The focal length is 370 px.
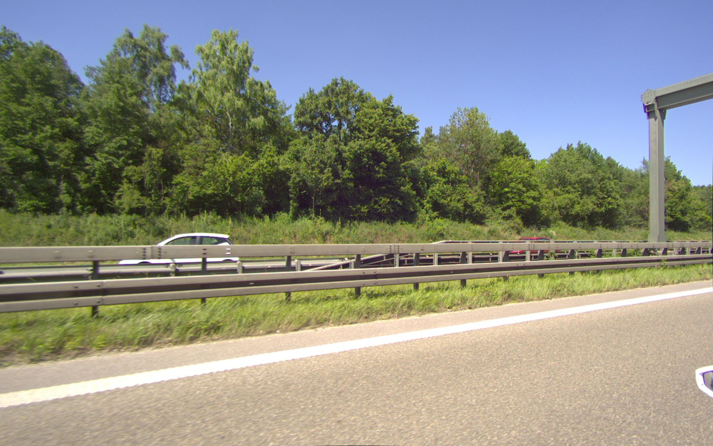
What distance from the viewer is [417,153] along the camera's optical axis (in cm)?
4719

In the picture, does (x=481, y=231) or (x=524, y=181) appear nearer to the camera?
(x=481, y=231)

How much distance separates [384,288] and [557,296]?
381 cm

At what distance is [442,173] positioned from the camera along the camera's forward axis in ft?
145

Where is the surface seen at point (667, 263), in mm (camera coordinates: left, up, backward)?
(-10647, -1253, -12606)

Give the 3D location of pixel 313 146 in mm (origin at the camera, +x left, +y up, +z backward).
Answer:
(4032, 6680, -32309)

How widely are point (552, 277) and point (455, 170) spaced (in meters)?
36.7

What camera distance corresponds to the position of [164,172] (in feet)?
104

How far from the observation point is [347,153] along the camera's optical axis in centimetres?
3345

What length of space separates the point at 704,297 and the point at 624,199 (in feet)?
214

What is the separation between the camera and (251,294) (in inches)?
239

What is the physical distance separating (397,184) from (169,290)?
111 ft

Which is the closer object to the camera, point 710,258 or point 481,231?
point 710,258

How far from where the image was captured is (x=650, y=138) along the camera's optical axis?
14.3 meters

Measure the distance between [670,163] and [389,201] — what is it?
68.3 m

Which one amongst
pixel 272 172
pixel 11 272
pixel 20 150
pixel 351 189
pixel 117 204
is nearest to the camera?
pixel 11 272

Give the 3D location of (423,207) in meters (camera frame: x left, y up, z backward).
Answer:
(-7.22, 1.92, -40.85)

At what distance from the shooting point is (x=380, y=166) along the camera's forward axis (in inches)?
1386

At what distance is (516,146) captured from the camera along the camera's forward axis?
162 ft

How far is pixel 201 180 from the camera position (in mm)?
29688

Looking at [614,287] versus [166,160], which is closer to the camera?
[614,287]

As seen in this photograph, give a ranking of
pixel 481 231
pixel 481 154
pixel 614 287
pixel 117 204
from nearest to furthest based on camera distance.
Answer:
pixel 614 287 < pixel 117 204 < pixel 481 231 < pixel 481 154

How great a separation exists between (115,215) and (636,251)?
2858cm
